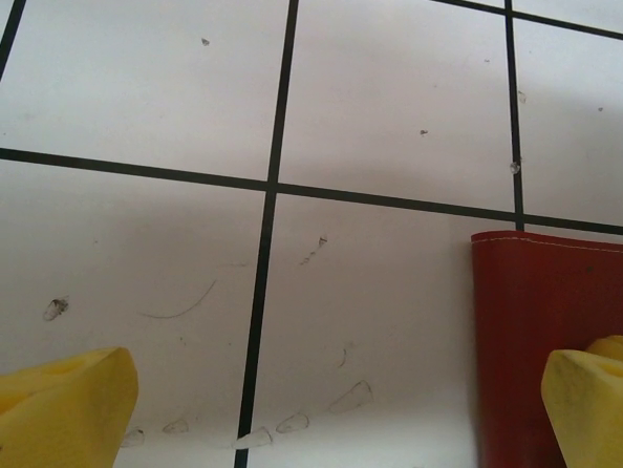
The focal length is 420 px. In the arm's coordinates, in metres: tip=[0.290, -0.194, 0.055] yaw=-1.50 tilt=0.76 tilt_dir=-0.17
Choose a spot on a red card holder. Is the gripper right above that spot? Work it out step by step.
Red card holder: at (551, 294)
Where the gripper would land: (308, 358)
Gap right in the picture: about 0.092 m
Gap up in the picture: about 0.022 m
Picture right, in the arm's axes = (cos(yaw), sin(yaw)) = (cos(-1.50), sin(-1.50)) = (0.071, -0.997)
Picture up, in the arm's axes = (-sin(yaw), cos(yaw)) = (0.997, 0.071)
Move = gap right * picture right + gap up * picture up = 0.092 * (0.071, -0.997) + 0.022 * (0.997, 0.071) = (0.028, -0.090) m
Target = tip + move = (0.290, -0.194) + (0.028, -0.090) = (0.318, -0.284) m
Length of the move = sqrt(0.028^2 + (-0.090)^2) = 0.094 m
Lined up (within 0.02 m)? 0.094 >= 0.02, so no
